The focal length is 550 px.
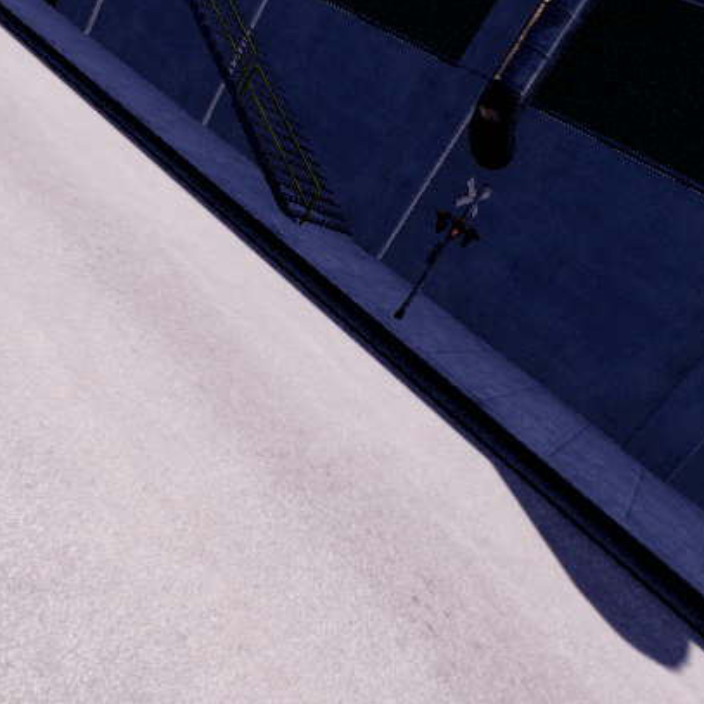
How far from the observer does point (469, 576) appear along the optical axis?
16.4 feet

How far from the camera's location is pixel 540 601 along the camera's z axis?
5319 millimetres

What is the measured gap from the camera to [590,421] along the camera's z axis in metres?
11.7

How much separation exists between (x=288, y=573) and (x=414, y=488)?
2208mm

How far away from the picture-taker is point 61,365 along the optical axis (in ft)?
14.1

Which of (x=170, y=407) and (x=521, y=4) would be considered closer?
(x=170, y=407)

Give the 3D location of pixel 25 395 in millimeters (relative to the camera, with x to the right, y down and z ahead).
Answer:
(-2234, 279, 3829)

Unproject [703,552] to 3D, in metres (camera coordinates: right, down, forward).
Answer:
(5.24, 2.95, 8.44)

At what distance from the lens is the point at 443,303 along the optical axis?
13326 mm

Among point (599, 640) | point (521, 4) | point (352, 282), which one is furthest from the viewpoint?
point (521, 4)

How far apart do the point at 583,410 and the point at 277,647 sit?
9990 mm

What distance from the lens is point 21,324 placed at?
4434 millimetres

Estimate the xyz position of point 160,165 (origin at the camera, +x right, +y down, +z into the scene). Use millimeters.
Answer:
(-3917, -3860, 11105)

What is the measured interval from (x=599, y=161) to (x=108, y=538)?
38.5 feet

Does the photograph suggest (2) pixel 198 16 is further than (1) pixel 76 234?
Yes

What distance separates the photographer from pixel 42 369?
13.6 feet

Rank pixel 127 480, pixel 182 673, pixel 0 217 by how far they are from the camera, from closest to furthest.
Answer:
pixel 182 673 → pixel 127 480 → pixel 0 217

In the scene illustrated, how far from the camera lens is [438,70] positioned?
1328 cm

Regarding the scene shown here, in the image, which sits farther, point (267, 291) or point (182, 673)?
point (267, 291)

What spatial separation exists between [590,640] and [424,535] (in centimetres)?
180

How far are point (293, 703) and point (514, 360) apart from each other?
33.9 ft

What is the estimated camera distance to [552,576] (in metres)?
5.84

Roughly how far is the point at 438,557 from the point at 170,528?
2.45 m
